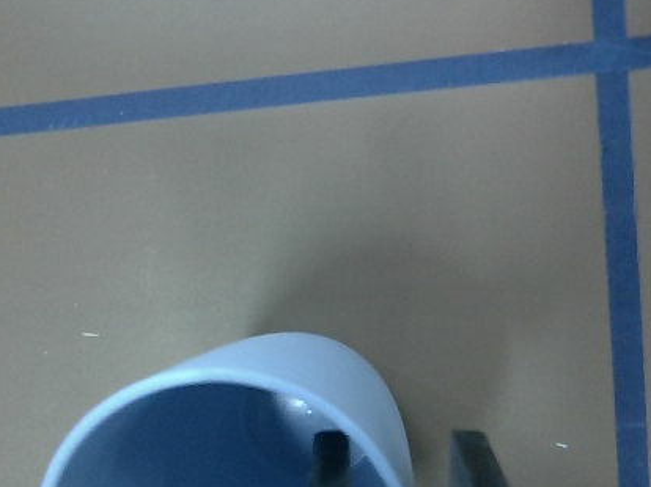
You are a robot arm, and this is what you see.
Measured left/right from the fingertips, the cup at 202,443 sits 2.2 in left.
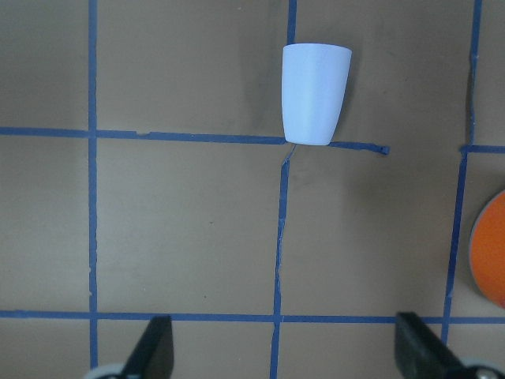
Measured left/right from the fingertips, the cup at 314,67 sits 2.0 in right.
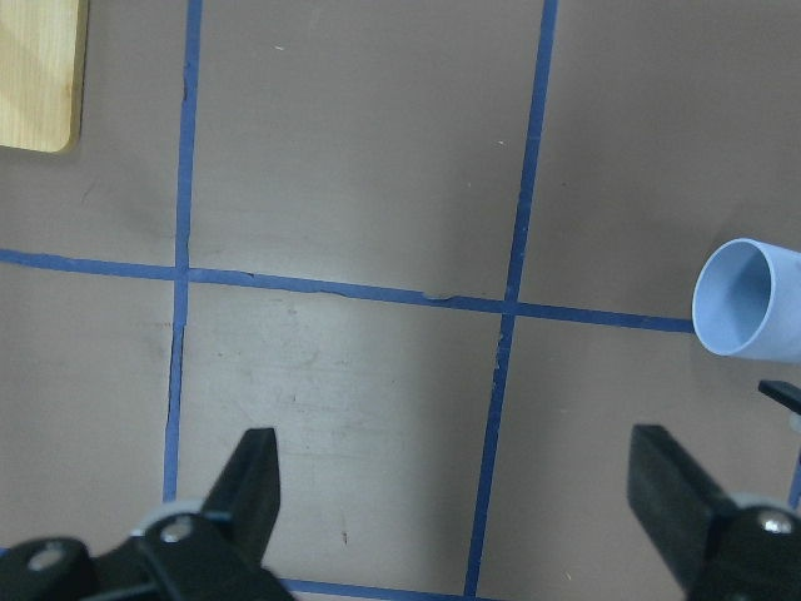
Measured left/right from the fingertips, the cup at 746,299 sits 8.6 in right.
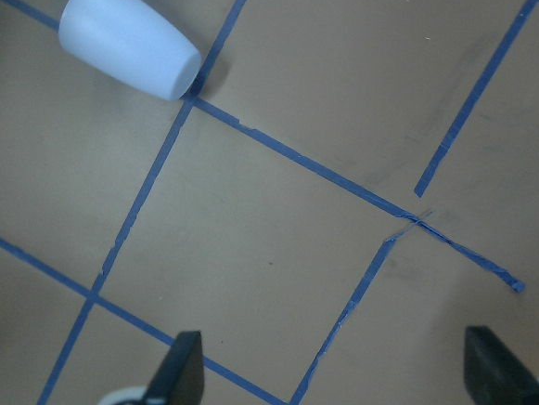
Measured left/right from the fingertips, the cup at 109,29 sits 6.8 in left.
